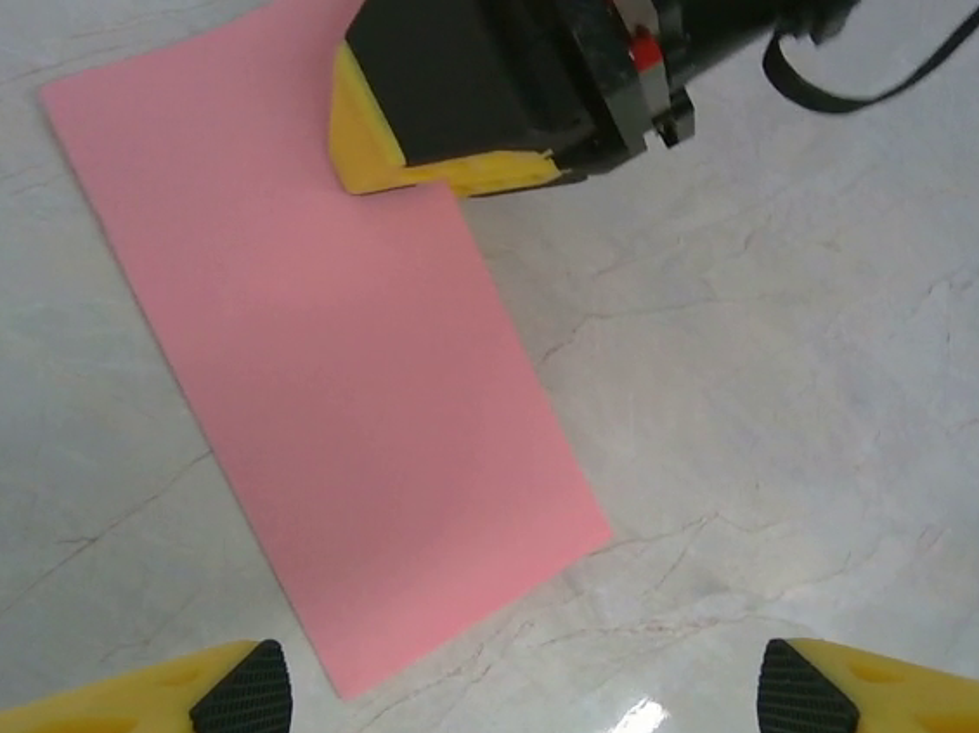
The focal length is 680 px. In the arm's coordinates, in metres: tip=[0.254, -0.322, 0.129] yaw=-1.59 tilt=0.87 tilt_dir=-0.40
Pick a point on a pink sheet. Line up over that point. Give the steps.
Pink sheet: at (337, 333)
Going straight down, the gripper lands at: (358, 666)
Error right in the image ≈ -0.014 m
Error up in the image ≈ 0.097 m
Image right, in the arm's axes = (cos(yaw), sin(yaw)) = (cos(-1.59), sin(-1.59)) = (-0.019, -1.000)
Image up, in the arm's axes = (-sin(yaw), cos(yaw)) = (1.000, -0.019)
Move = error right · image right + error up · image up = -0.014 · (-0.019, -1.000) + 0.097 · (1.000, -0.019) = (0.097, 0.012) m
Target = tip + move = (0.254, -0.322) + (0.097, 0.012) = (0.351, -0.310) m
Distance to move = √(0.097² + 0.012²) = 0.098 m
Lined up before moving (within 0.02 m)? 0.098 ≥ 0.02, so no
